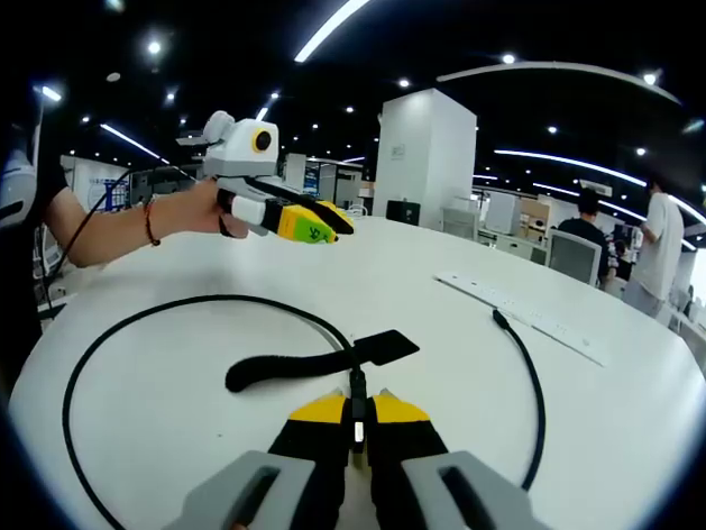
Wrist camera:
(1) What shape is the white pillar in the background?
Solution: Rectangular, box-like
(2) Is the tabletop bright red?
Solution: No, the tabletop is white.
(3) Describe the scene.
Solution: A gripper with yellow-tipped jaws holds the end of a black cable over a white table, with a black strap-like item lying nearby. On the left, a person's hand holds another grey and yellow gripper device. Behind the table is an office-like room with a dark ceiling, bright lights and a few people.
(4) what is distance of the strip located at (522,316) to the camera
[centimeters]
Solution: 24.2 cm.
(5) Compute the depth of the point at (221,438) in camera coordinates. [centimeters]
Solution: 7.9 cm.
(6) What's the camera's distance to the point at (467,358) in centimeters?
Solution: 16.5 cm.
